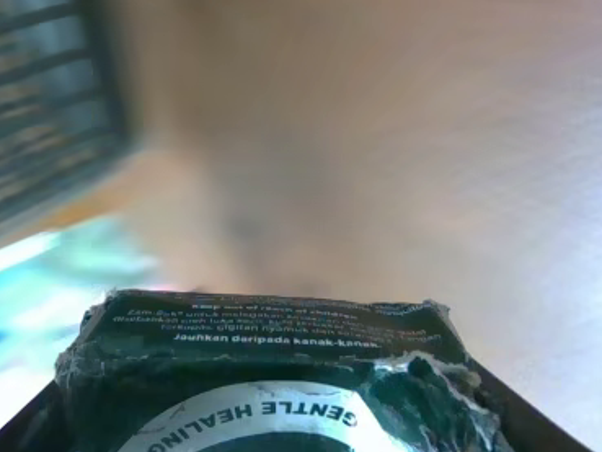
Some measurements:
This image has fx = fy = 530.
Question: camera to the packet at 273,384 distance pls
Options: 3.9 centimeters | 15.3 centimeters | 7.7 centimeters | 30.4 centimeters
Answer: 7.7 centimeters

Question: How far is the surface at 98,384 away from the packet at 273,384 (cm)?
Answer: 2.5 centimeters.

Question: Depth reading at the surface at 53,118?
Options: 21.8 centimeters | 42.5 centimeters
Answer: 42.5 centimeters

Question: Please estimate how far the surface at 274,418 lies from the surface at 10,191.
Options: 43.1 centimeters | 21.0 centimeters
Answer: 43.1 centimeters

